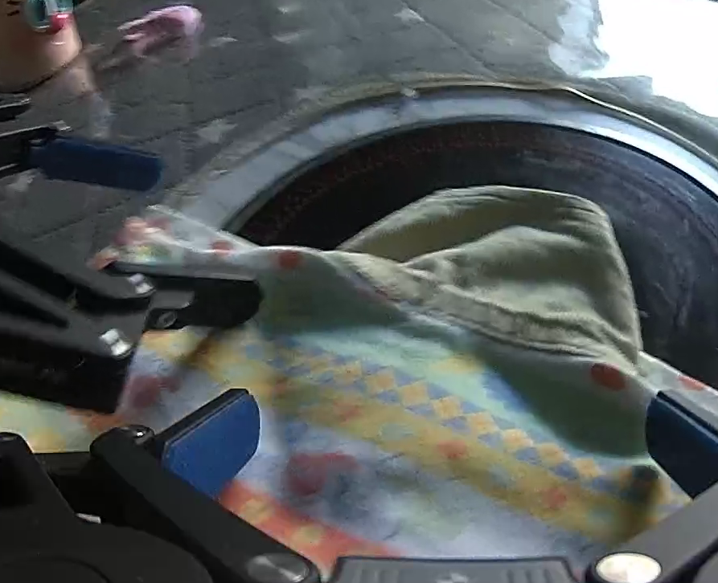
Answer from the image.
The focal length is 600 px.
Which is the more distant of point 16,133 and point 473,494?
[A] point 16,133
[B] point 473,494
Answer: [A] point 16,133
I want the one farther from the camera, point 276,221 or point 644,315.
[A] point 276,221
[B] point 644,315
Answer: [A] point 276,221
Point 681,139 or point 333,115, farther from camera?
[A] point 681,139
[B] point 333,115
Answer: [B] point 333,115
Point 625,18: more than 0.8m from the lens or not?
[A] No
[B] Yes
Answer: [A] No
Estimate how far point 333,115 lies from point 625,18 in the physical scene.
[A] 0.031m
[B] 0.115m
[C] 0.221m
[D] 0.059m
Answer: [C] 0.221m
